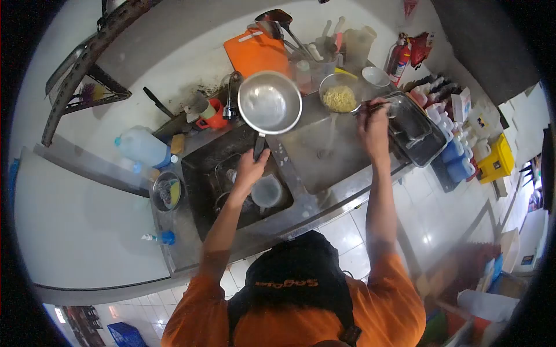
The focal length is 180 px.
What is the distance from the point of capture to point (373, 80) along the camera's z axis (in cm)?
76.7

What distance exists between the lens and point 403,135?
67.3 cm

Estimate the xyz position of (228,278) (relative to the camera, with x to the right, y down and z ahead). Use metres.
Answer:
(-0.530, 1.064, 1.439)

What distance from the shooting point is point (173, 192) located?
74.2 centimetres

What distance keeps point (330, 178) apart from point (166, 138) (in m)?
0.865

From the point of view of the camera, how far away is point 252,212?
98.2 cm

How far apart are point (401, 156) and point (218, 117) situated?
2.783 feet

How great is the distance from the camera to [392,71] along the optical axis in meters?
1.066

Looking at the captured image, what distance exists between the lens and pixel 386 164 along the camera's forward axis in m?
0.353

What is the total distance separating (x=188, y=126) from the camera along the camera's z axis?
0.826 m

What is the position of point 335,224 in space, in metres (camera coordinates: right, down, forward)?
(0.416, 0.438, 1.327)

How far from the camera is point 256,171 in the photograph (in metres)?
0.436

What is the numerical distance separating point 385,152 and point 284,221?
17.93 inches

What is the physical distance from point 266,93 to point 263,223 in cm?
48.4

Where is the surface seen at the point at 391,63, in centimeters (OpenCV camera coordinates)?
(85.5, -83.2, 102.0)

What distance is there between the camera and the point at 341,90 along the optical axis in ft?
1.701

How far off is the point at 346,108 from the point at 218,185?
90.2 cm

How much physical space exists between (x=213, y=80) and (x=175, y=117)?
27.7 cm
